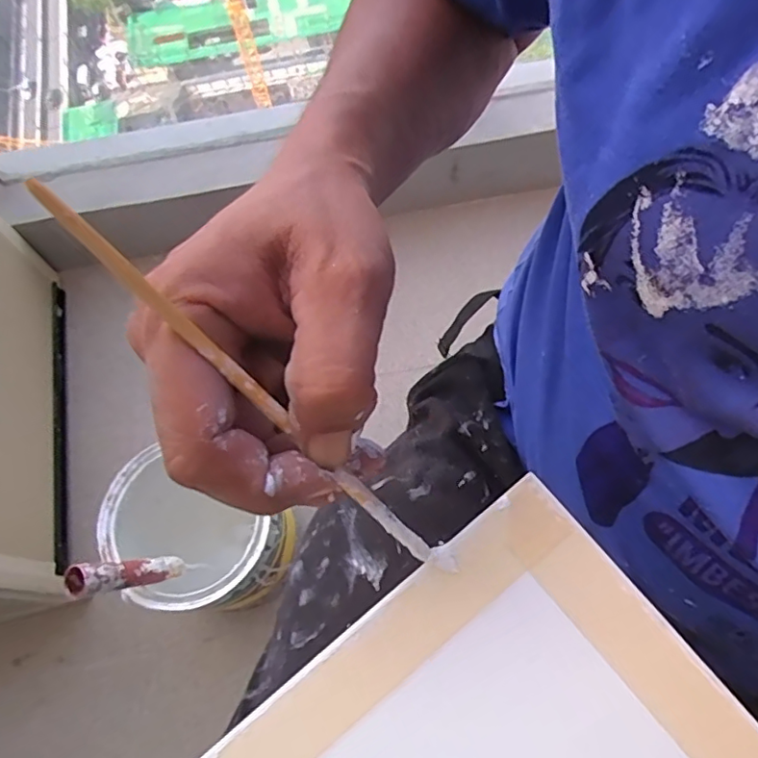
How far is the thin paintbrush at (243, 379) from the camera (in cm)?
16.9
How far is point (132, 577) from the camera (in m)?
0.50
